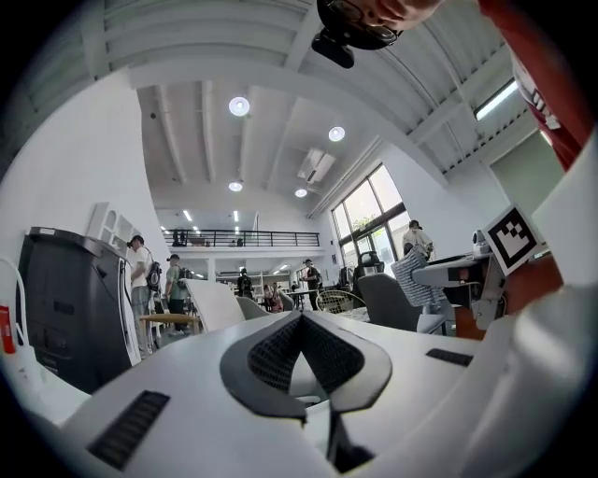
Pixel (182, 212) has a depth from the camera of 538.8 centimetres.
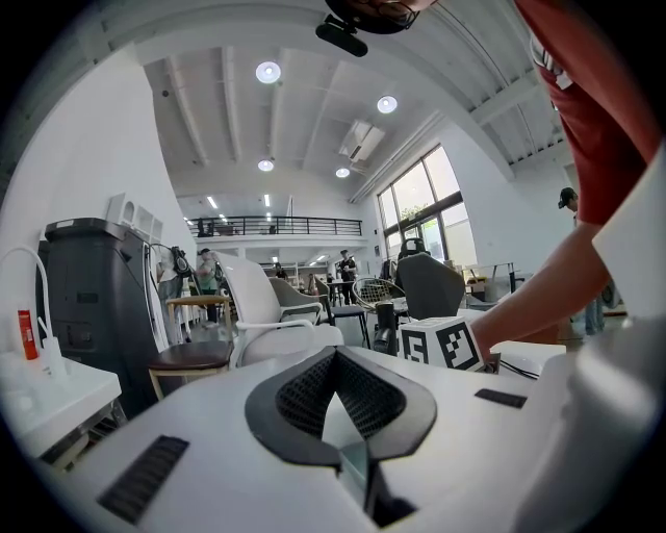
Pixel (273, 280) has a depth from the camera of 104.8 centimetres.
